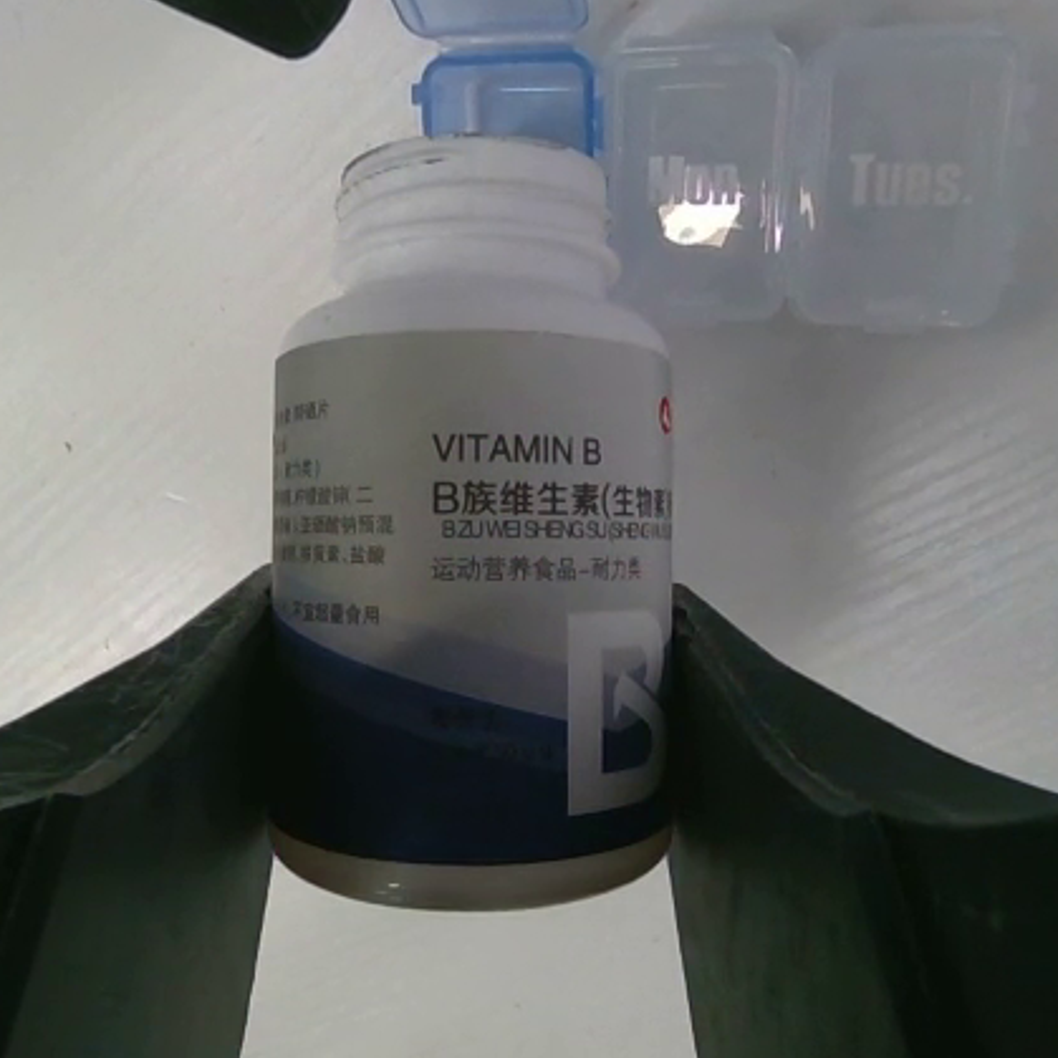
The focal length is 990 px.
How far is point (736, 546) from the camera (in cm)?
18.1
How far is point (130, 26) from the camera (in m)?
0.18
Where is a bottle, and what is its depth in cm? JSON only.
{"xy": [473, 410], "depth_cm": 10.3}
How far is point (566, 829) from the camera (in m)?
0.10
